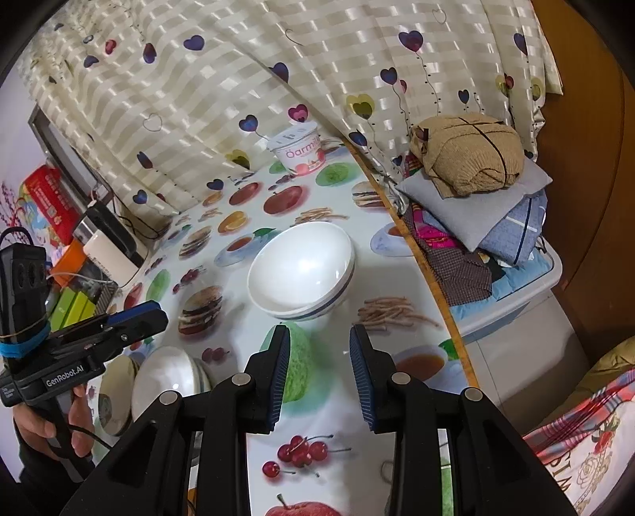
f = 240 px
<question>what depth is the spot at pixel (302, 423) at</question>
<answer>About 7.5 inches</answer>
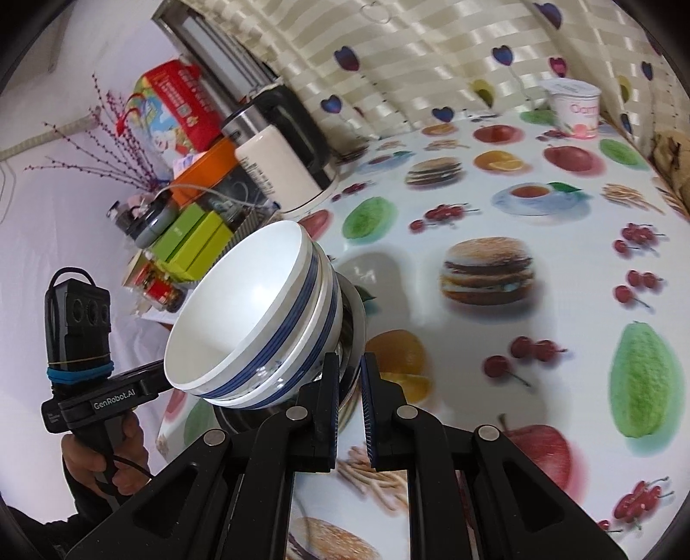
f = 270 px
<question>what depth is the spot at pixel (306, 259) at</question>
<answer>About 4.2 inches</answer>
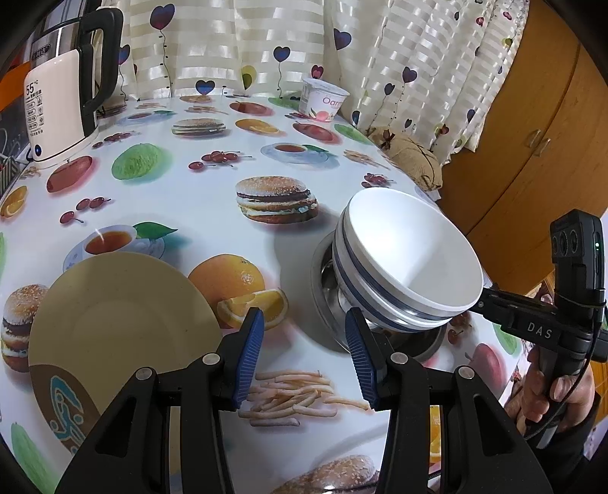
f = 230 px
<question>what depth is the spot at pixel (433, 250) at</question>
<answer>About 6.8 inches</answer>
